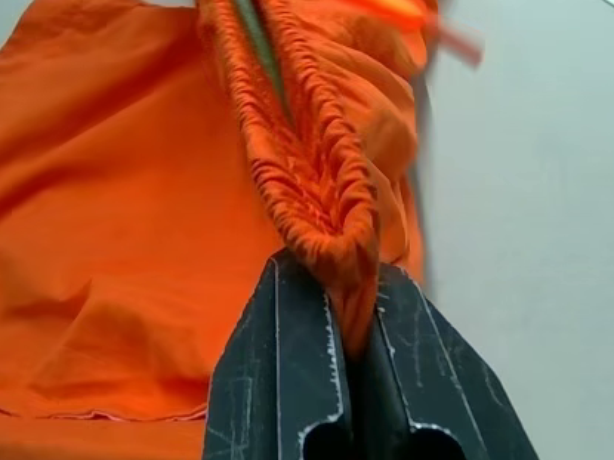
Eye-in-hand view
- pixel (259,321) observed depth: 70mm
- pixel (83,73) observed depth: 265mm
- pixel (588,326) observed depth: 225mm
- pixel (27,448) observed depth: 160mm
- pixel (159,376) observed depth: 173mm
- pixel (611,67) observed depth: 321mm
